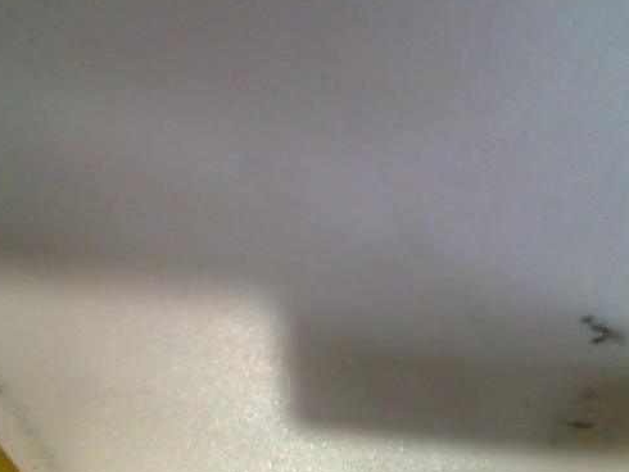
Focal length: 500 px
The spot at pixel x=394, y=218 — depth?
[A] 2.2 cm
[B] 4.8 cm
B
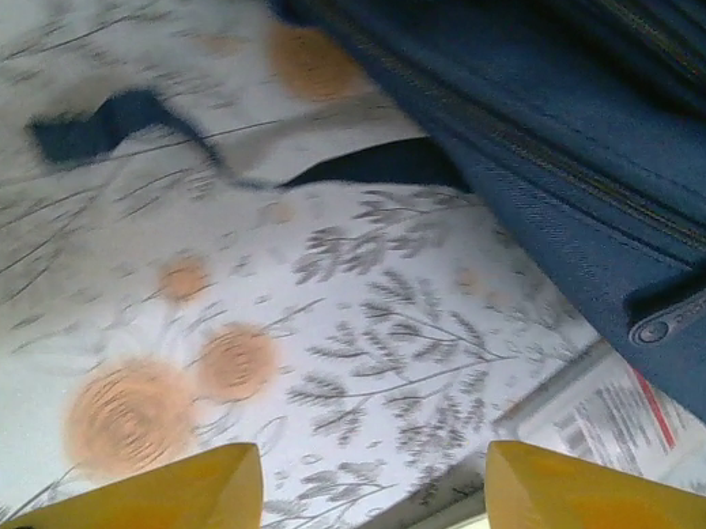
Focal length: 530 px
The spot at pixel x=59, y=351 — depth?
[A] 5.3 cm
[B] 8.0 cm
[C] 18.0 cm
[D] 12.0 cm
C
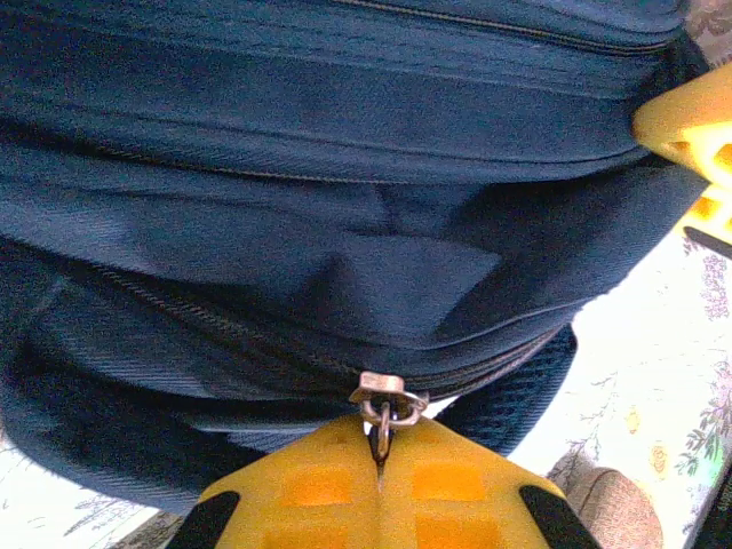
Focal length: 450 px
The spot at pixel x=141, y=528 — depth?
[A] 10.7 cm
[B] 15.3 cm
B
